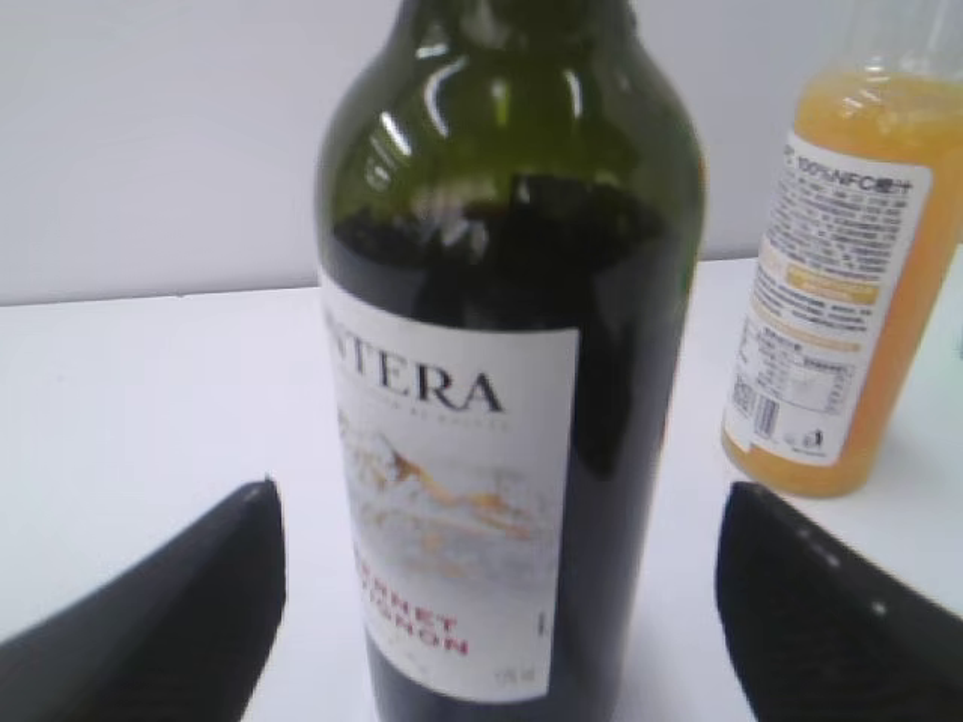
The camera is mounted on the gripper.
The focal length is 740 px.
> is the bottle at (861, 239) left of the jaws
no
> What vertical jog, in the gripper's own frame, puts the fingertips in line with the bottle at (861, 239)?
It's 0.9 in up.
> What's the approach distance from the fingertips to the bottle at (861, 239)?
It's 4.5 in.
